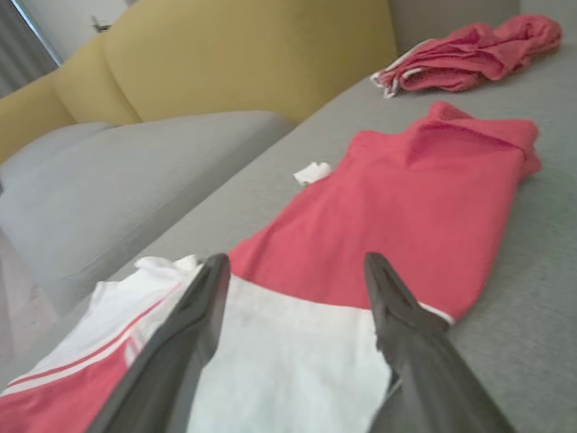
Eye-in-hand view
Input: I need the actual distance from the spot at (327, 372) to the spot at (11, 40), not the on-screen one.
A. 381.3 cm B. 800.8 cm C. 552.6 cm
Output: A. 381.3 cm
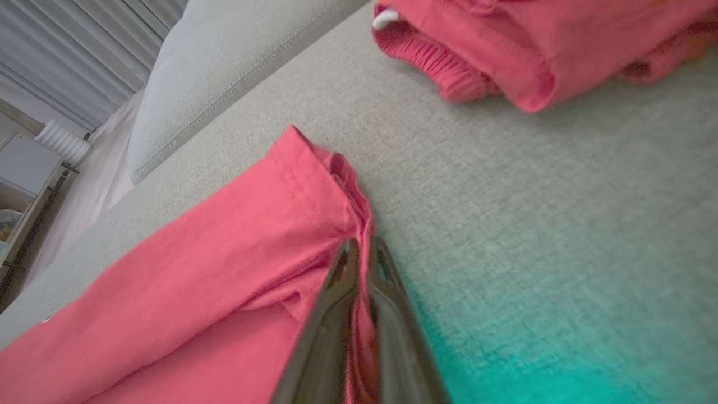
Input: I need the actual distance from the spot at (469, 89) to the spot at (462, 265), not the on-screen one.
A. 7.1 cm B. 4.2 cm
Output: A. 7.1 cm
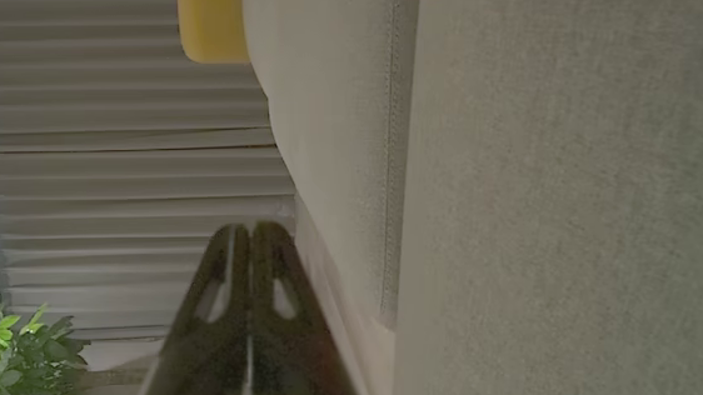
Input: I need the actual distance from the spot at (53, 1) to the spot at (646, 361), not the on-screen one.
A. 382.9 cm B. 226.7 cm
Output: A. 382.9 cm
